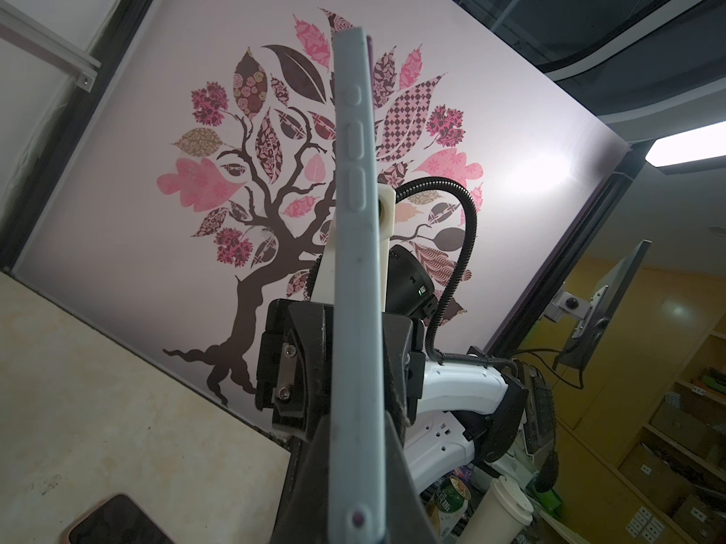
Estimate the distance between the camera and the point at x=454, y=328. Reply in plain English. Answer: Somewhere near 72.3cm.
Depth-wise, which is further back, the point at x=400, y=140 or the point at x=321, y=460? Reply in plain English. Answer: It's the point at x=400, y=140.
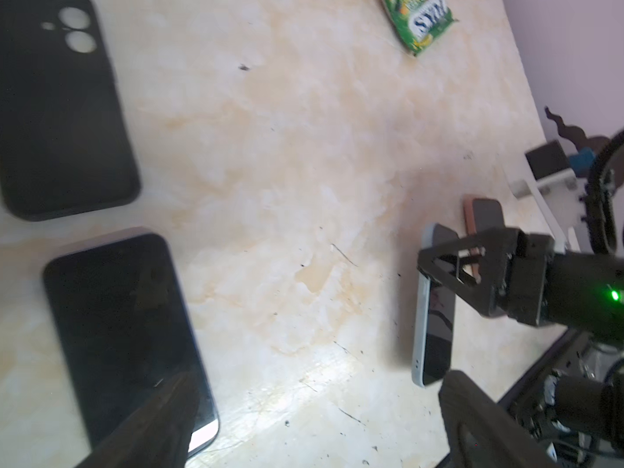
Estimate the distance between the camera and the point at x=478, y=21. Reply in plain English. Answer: Somewhere near 49.6cm.
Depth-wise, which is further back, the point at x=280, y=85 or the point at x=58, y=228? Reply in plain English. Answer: It's the point at x=280, y=85.
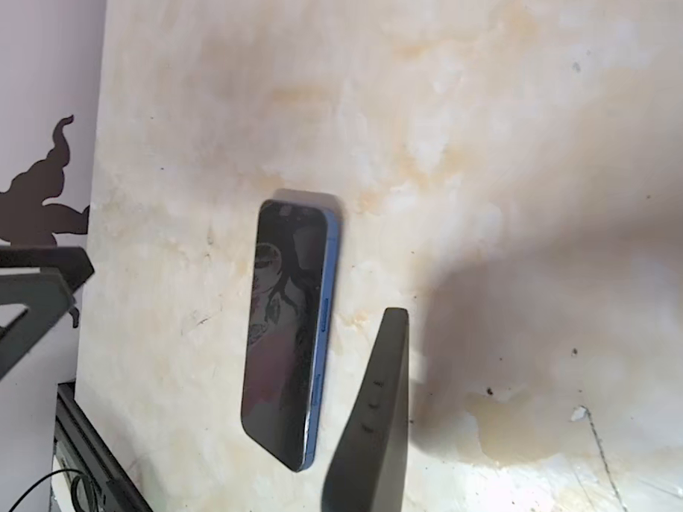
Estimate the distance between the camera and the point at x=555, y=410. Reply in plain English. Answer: Somewhere near 18.9cm.
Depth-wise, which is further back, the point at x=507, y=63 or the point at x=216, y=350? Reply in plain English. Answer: It's the point at x=216, y=350.
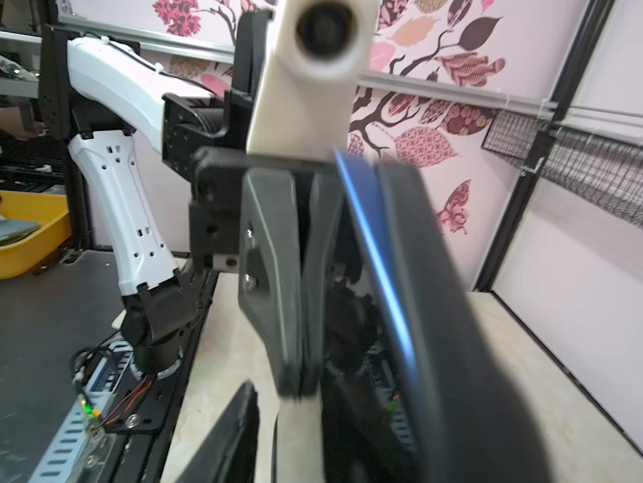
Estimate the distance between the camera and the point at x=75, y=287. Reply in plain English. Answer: Somewhere near 59.6cm.
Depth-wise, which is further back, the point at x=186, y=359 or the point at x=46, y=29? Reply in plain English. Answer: It's the point at x=186, y=359.
